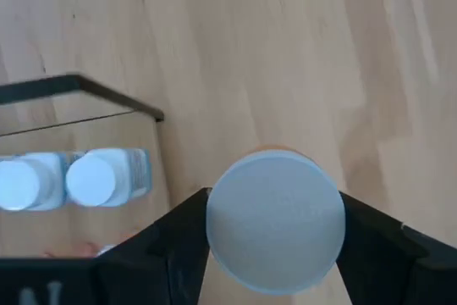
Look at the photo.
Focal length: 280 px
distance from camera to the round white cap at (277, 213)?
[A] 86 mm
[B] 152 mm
A

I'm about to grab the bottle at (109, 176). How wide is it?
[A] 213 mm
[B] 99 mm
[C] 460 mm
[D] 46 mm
D

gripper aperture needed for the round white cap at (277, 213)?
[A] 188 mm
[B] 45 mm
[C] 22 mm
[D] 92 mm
B

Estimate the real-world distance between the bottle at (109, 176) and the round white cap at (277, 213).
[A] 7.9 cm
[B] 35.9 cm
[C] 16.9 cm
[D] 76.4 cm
C

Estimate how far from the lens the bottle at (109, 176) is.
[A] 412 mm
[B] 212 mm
B

